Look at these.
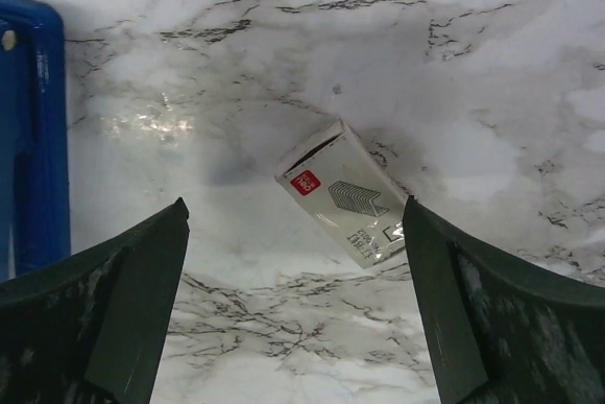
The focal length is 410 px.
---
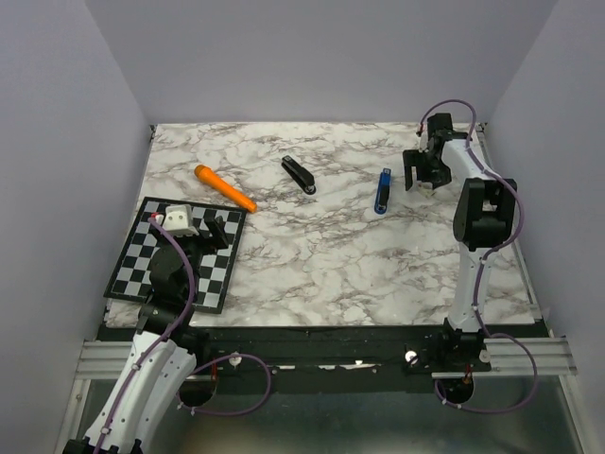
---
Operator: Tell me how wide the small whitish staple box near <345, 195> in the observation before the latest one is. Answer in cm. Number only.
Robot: 3.1
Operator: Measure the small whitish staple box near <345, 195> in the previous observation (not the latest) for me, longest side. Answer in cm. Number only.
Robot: 5.7
